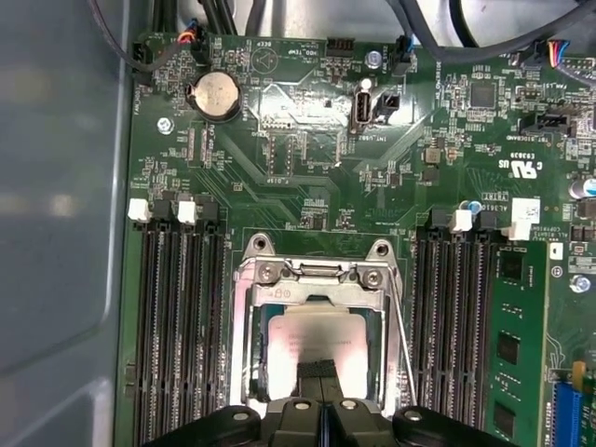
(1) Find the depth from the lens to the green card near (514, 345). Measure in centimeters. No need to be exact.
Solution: 15
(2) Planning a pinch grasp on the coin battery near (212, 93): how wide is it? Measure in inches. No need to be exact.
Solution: 1
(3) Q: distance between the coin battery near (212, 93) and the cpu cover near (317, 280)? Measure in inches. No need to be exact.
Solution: 4
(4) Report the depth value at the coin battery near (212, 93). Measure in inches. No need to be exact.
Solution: 6
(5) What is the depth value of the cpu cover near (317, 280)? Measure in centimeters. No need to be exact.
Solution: 16
